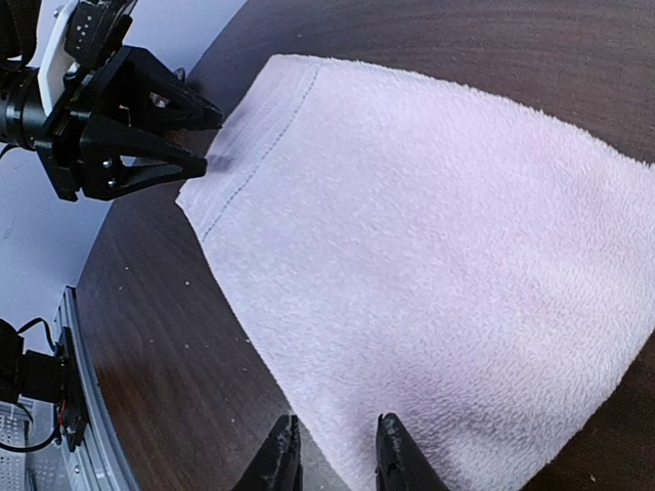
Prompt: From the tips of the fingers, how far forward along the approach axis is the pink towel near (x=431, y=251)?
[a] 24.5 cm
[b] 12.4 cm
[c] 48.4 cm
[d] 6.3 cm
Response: d

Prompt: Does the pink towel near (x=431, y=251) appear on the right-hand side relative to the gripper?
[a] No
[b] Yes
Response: b

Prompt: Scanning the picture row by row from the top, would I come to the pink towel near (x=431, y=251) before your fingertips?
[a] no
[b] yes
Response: b

